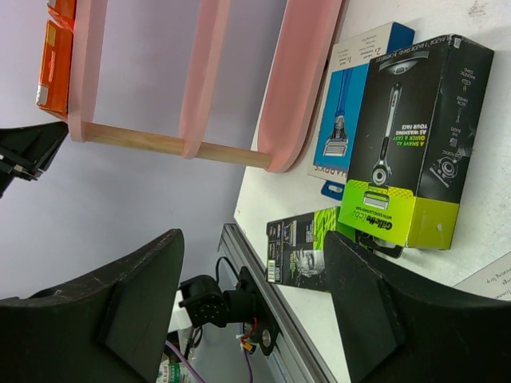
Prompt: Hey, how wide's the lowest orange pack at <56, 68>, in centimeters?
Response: About 3.0 cm

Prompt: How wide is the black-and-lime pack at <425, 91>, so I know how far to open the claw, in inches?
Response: About 4.3 in

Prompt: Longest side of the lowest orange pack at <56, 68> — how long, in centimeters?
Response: About 9.7 cm

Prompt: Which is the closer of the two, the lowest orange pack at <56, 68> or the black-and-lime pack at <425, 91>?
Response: The black-and-lime pack

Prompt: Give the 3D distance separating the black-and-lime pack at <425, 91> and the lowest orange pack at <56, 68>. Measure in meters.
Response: About 0.398 m

